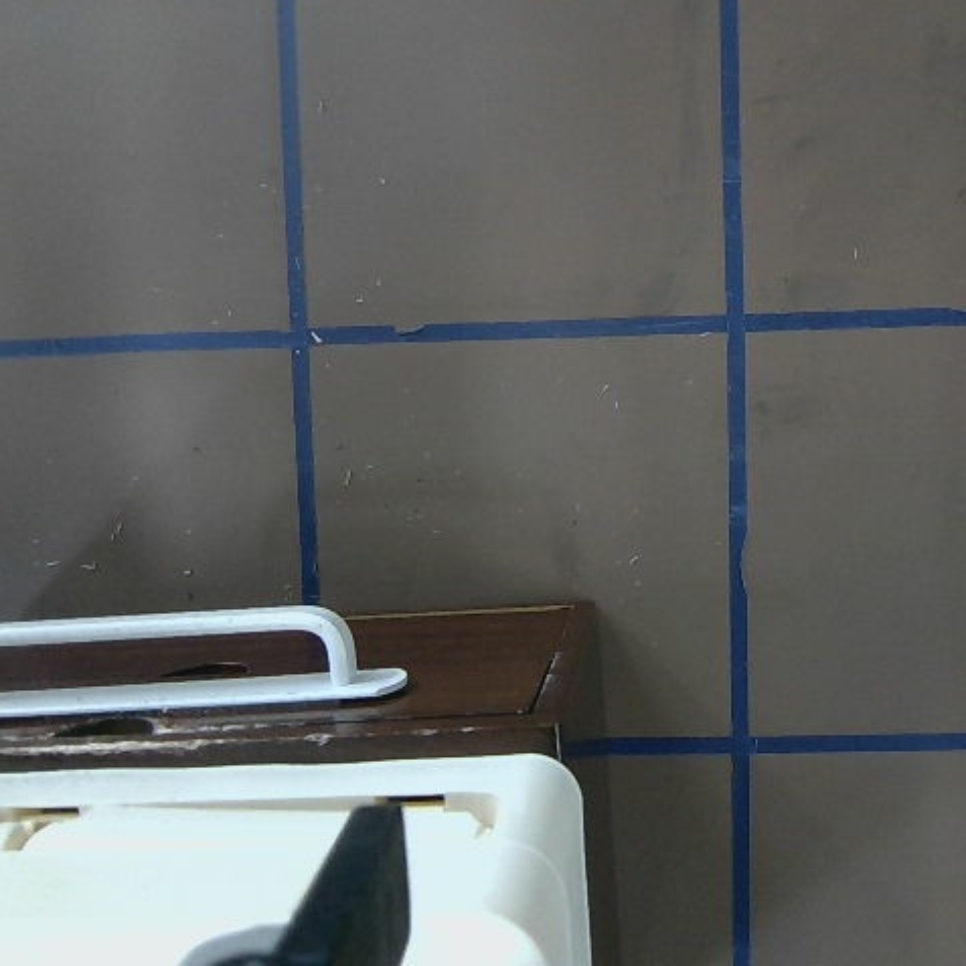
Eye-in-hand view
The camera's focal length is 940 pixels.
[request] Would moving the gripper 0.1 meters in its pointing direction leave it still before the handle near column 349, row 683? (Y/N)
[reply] Y
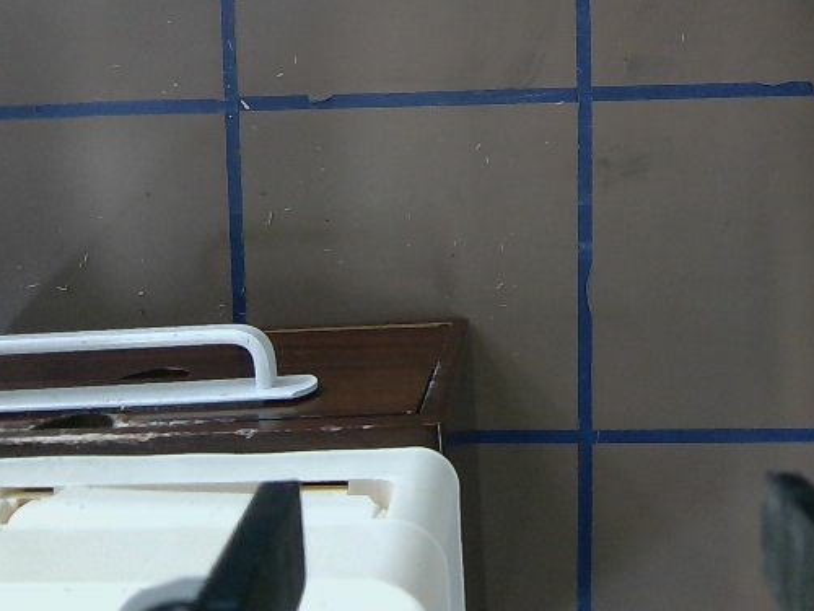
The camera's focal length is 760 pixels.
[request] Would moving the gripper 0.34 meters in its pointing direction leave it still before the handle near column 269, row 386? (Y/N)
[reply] N
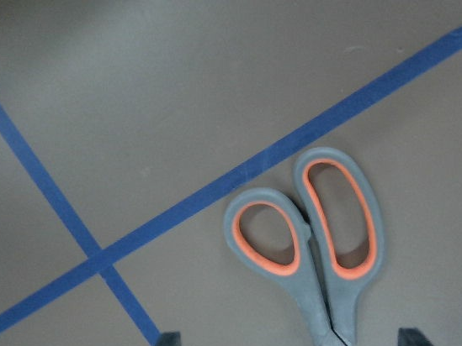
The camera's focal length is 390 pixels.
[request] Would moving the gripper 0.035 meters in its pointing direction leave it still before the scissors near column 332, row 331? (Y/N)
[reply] Y
